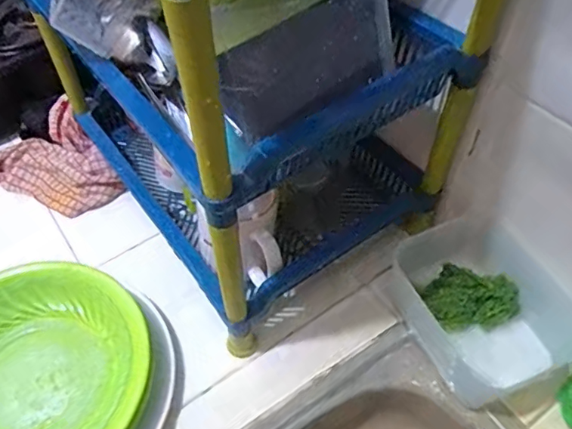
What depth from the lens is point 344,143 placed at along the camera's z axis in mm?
438

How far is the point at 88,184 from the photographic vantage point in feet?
2.117

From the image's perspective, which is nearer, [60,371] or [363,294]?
[60,371]

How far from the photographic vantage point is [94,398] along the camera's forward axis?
18.28 inches

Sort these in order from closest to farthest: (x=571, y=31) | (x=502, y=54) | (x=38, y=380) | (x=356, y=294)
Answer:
(x=571, y=31) < (x=502, y=54) < (x=38, y=380) < (x=356, y=294)

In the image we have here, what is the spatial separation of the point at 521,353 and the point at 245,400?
0.923 feet

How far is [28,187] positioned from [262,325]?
14.73 inches

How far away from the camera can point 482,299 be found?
53.7 cm

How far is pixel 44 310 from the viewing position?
1.714 feet

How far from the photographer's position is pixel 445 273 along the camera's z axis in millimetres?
554

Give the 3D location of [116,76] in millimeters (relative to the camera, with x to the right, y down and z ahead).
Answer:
(-145, -118, 440)

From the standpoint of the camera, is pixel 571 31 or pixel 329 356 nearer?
pixel 571 31

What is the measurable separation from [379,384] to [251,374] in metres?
0.127

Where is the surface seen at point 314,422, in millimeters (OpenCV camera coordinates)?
(28, 203, 511)

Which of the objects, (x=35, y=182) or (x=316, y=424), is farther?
(x=35, y=182)

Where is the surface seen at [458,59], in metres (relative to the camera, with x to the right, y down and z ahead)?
(0.141, -0.128, 0.439)

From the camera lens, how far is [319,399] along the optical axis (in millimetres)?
513

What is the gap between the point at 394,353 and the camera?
53.8cm

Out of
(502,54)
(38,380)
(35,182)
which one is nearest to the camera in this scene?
(502,54)

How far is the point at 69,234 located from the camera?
648 mm

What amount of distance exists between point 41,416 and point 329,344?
11.08 inches

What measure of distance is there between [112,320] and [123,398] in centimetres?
8.1

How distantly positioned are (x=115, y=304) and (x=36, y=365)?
3.72 inches
